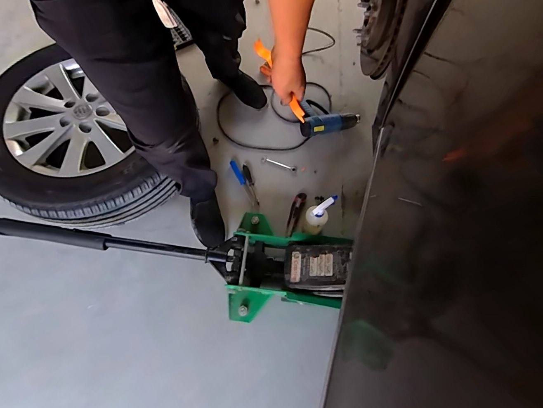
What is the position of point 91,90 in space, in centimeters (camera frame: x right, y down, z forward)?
(-61.5, -38.8, 100.5)

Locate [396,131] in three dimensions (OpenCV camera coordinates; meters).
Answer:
(0.437, -0.255, 1.030)

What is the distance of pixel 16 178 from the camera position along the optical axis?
2.875ft

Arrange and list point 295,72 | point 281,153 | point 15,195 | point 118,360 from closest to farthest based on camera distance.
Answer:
point 295,72
point 15,195
point 118,360
point 281,153

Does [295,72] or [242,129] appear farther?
[242,129]

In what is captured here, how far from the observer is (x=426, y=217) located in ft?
2.962

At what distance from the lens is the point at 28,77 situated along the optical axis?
3.379 feet

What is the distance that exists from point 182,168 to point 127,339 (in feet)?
2.086

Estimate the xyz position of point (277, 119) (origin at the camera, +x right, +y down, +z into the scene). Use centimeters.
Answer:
(2.7, -36.0, 126.1)

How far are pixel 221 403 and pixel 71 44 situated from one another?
95.9 cm

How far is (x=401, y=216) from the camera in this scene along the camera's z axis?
94.9cm

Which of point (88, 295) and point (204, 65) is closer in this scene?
point (88, 295)

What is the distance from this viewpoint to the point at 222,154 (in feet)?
3.914

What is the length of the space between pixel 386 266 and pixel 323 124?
59.6cm

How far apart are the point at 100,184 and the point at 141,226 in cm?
21.3

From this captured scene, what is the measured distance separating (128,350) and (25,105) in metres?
0.890

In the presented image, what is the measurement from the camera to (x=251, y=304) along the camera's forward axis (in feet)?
2.894

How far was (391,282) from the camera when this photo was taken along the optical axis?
906 mm

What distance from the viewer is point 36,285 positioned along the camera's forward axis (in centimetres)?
103.1

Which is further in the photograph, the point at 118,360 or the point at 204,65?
the point at 204,65

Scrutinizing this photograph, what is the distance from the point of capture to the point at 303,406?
85.5 cm

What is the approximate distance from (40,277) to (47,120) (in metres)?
0.542

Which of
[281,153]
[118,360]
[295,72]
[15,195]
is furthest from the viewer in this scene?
[281,153]
